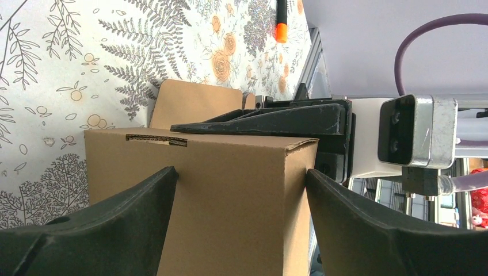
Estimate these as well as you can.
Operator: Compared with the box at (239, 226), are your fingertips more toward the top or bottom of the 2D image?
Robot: top
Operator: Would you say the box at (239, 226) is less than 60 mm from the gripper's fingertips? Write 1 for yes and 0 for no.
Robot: 1
